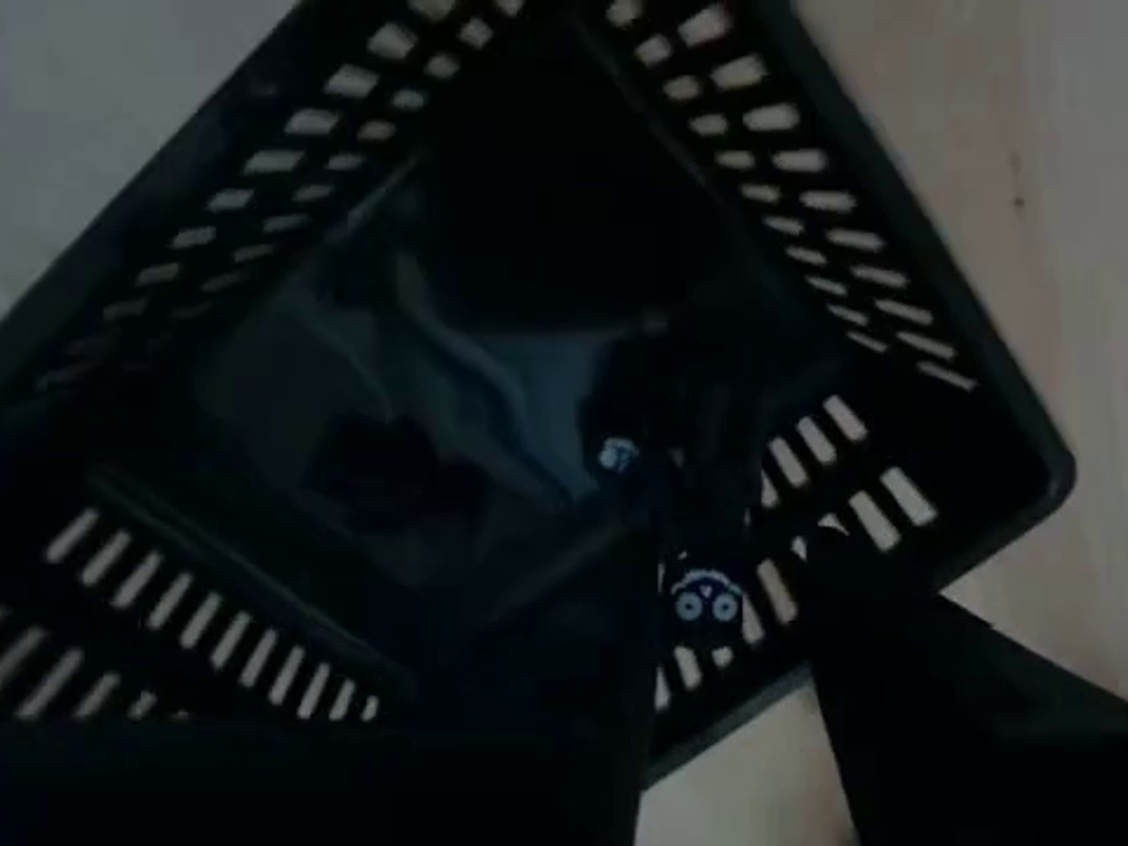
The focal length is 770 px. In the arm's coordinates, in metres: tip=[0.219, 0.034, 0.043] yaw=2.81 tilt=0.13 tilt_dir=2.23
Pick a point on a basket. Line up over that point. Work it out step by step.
Basket: pixel (135, 588)
Going straight down, the gripper lands at: (730, 557)
Gap right in the image ≈ -0.104 m
Gap up in the image ≈ -0.022 m
Image right, in the arm's axes = (cos(yaw), sin(yaw)) = (cos(2.81), sin(2.81)) = (-0.946, 0.326)
Image up, in the arm's axes = (-sin(yaw), cos(yaw)) = (-0.326, -0.946)
Move = gap right × image right + gap up × image up = -0.104 × (-0.946, 0.326) + (-0.022) × (-0.326, -0.946) = (0.106, -0.013) m
Goal = tip + move = (0.219, 0.034) + (0.106, -0.013) = (0.325, 0.021) m
Length of the move = √(0.106² + (-0.013)²) = 0.107 m
Lined up before moving (within 0.02 m)? 0.107 ≥ 0.02, so no
